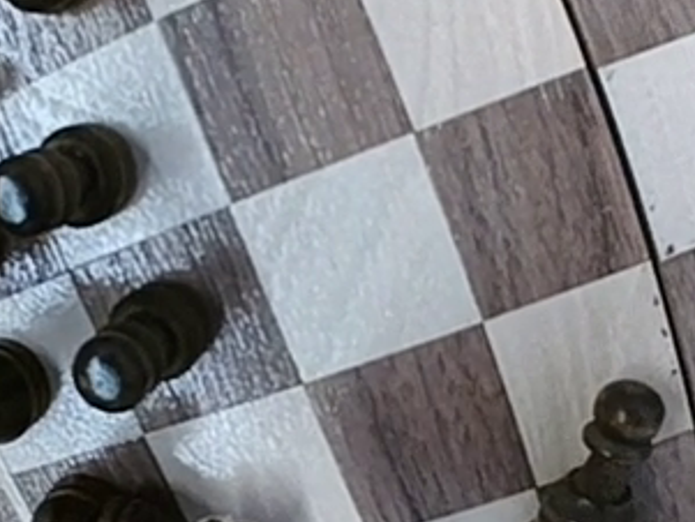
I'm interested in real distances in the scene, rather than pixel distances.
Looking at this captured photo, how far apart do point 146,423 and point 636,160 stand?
8.9cm

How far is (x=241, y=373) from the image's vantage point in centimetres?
12.4

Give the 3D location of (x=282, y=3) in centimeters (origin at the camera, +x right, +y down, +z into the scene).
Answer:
(-0.9, -3.8, 11.1)

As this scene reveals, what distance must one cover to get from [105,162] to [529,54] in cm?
6.4

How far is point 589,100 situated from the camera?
111mm

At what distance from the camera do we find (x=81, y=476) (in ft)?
0.427

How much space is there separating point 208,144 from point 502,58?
1.79 inches

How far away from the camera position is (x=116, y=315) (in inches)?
4.44

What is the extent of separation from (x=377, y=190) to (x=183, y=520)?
2.63 inches

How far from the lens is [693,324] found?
11.6 centimetres

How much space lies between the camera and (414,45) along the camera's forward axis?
0.111 metres

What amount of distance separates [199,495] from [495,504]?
50 mm

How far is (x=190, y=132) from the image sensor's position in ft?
0.381

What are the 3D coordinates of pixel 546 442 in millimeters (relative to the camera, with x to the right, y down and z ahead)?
(32, 29, 122)

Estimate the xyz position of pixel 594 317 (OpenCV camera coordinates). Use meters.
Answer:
(0.038, 0.009, 0.117)

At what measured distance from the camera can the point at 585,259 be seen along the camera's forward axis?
0.379 ft

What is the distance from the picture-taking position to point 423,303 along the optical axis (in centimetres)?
11.9

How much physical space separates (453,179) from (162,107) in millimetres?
45
